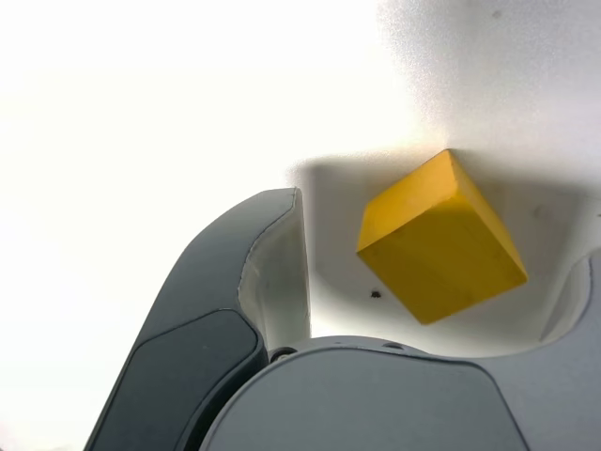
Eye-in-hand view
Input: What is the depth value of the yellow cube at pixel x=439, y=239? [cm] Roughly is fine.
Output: 12 centimetres
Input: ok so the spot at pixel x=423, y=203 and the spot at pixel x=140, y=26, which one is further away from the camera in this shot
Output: the spot at pixel x=140, y=26
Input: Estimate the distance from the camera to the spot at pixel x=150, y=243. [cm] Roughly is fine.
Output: 21 centimetres
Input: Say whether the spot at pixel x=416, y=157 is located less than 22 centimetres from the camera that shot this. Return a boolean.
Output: true
